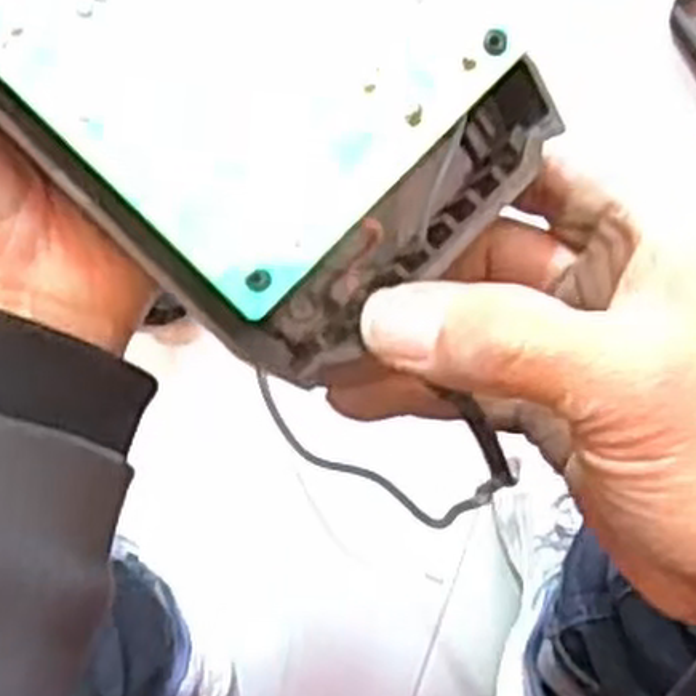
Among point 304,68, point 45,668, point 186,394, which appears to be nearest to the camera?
point 304,68

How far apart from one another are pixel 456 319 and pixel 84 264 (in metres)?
0.099

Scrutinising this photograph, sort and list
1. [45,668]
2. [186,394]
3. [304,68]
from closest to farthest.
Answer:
[304,68]
[45,668]
[186,394]

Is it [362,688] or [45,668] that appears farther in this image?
[362,688]

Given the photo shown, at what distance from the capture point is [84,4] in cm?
25.6

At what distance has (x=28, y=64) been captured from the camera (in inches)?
10.00

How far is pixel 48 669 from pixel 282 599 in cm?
50.4

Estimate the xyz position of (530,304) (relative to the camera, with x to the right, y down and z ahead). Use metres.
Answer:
(0.042, -0.010, 0.267)

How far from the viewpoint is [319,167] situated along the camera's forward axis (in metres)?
0.260

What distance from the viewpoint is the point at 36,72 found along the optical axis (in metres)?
0.254

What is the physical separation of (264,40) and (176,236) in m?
0.047

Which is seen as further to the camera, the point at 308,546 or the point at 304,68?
the point at 308,546

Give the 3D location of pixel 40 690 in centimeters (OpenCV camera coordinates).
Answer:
(-7.4, 8.3, 29.1)

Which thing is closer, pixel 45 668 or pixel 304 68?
pixel 304 68

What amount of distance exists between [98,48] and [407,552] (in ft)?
1.901

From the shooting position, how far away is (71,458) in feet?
0.983

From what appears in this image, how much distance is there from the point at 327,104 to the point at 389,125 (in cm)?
1.4

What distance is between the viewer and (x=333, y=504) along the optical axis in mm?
786

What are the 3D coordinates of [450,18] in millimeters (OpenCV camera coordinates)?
(23, -74, 264)

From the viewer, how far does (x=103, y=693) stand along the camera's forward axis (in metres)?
0.596

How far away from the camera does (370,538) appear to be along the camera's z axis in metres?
0.791

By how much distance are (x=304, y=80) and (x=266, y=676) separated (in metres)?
0.598

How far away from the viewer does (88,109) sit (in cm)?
25.6
